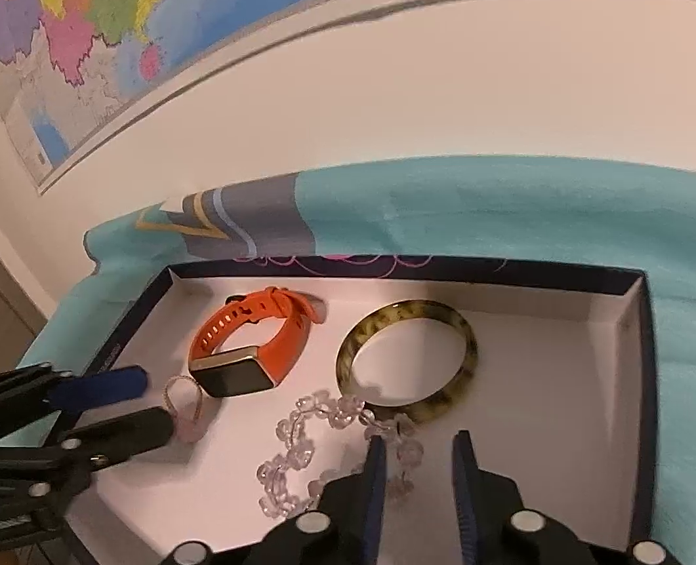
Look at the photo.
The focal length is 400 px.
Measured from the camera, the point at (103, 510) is 6.7 inches away.
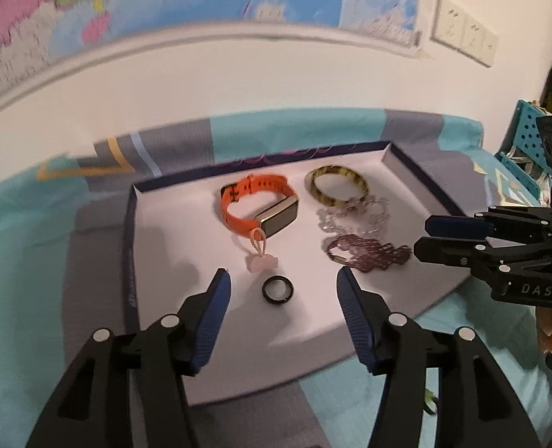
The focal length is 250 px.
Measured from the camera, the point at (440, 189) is 8.7 inches away.
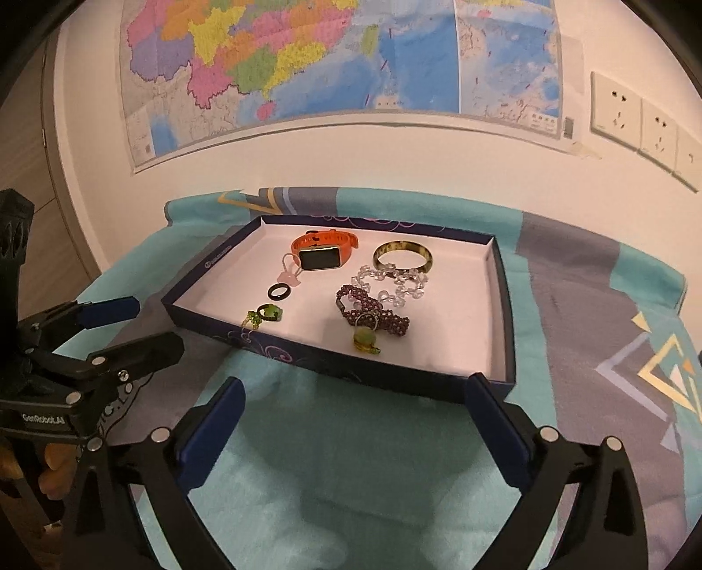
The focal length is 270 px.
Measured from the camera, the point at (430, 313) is 8.5 inches away.
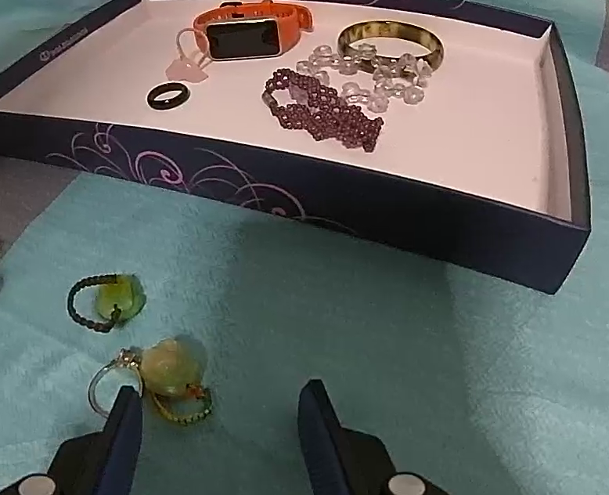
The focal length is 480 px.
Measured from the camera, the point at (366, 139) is 7.7 inches away.
